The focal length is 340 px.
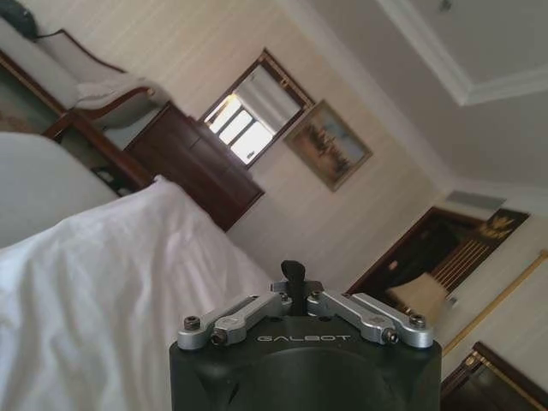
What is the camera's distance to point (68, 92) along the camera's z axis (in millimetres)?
2580

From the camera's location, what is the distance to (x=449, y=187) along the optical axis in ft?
12.69

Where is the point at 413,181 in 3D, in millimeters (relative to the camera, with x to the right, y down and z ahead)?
(1566, -320, 3834)

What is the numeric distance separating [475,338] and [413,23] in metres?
2.31

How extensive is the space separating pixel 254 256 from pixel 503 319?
2293mm

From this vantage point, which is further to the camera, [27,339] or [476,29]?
[476,29]

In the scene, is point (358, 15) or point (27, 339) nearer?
point (27, 339)

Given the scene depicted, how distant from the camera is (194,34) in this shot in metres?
3.25

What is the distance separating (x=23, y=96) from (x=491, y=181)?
14.143ft

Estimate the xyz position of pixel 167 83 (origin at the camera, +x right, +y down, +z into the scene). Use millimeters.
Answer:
(-1063, -1238, 3287)

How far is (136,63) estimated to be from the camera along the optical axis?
10.558ft

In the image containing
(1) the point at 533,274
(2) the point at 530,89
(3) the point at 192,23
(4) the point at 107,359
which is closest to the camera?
(4) the point at 107,359

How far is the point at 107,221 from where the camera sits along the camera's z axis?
0.82m

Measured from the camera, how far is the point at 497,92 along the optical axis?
237.0 cm

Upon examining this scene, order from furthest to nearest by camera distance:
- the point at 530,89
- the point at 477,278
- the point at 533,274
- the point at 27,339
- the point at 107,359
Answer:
the point at 477,278 > the point at 533,274 > the point at 530,89 > the point at 107,359 > the point at 27,339

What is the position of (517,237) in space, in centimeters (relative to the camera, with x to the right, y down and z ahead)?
(191.7, 21.9, 266.6)

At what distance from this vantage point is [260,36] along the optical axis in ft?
10.96

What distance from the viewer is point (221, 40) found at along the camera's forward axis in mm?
3295

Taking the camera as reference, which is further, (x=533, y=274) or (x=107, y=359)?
(x=533, y=274)

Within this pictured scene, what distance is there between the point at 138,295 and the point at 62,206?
0.59 meters

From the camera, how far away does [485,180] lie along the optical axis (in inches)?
133.31

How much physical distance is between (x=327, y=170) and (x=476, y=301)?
1.86 metres

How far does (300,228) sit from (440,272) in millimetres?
1445
